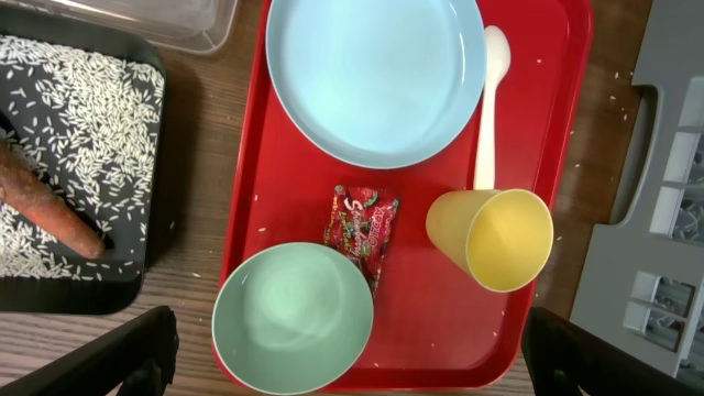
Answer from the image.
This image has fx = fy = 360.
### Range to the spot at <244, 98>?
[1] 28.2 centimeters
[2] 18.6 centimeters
1

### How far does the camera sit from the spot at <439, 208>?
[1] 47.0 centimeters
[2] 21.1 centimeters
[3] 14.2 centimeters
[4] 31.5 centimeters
4

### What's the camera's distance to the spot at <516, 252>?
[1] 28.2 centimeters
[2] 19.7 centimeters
1

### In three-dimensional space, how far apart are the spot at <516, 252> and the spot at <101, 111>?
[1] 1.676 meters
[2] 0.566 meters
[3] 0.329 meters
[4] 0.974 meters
3

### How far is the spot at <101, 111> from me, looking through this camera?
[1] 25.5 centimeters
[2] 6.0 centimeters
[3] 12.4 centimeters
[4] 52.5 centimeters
1

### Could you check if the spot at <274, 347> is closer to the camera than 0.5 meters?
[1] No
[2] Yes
2

